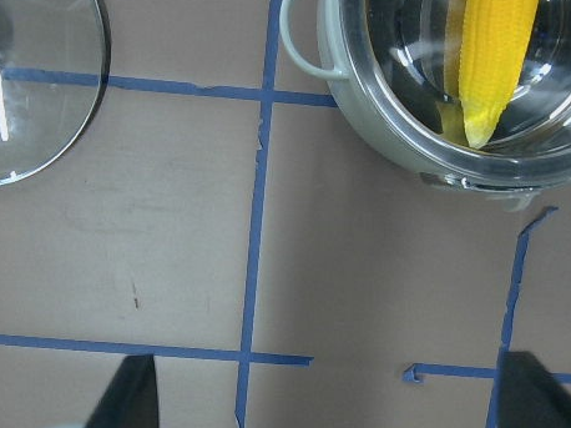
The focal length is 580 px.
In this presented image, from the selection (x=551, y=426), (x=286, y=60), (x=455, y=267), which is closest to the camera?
(x=551, y=426)

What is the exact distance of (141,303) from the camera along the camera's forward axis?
20.78 inches

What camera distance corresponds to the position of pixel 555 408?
11.5 centimetres

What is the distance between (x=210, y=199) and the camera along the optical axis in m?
0.513

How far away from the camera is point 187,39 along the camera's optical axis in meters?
0.491

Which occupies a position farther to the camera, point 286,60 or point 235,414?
point 235,414

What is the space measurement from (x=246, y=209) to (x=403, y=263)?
150 mm

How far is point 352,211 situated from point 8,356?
34.2 cm

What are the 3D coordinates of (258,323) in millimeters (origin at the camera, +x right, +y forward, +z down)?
(-25, 533, 101)

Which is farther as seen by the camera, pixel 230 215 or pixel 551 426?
pixel 230 215

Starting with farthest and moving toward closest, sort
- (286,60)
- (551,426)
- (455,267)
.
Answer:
(455,267)
(286,60)
(551,426)

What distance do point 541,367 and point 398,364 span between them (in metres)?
0.425

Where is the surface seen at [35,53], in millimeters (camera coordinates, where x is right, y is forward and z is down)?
(-209, 489, -134)

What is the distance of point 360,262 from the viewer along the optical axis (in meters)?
0.526

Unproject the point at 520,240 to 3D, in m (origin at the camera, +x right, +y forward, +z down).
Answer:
(0.212, 0.526, 0.024)

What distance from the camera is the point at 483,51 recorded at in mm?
427

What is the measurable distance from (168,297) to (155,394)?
39.3 cm

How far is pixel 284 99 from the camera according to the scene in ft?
1.643

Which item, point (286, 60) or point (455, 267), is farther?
point (455, 267)

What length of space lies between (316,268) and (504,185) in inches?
7.55

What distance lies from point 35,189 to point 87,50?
128 mm

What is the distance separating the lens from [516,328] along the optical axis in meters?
0.539

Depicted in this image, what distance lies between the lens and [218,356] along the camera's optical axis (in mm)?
538
